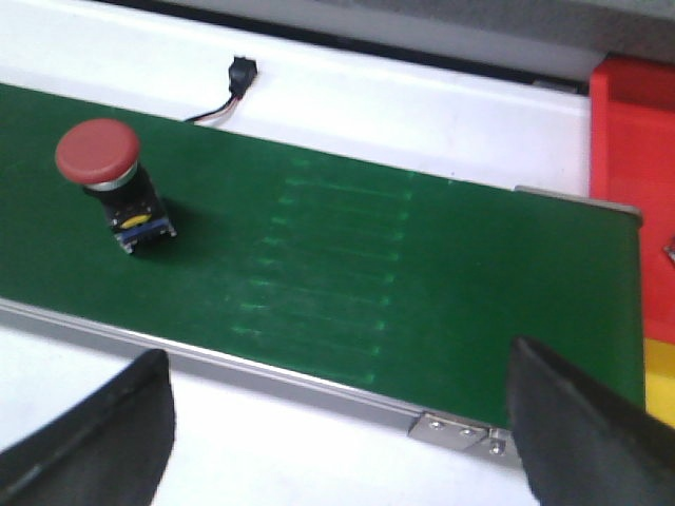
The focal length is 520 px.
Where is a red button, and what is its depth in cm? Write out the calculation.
Location: (99, 148)
Edge pixels: (56, 151), (138, 151)
Size in the image = 138 - 56 = 82 px
Physical size ≈ 3.7 cm
Distance = focal length × physical size / size in the image = 520 × 3.7 / 82 = 23.5 cm
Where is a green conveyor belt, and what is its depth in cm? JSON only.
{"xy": [375, 278], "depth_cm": 29.5}
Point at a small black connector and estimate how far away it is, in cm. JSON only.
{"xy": [243, 71], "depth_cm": 45.7}
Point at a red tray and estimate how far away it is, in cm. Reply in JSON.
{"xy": [631, 90], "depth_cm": 44.3}
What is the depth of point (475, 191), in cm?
32.5
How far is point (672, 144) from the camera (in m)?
0.434
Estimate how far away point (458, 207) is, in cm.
31.9
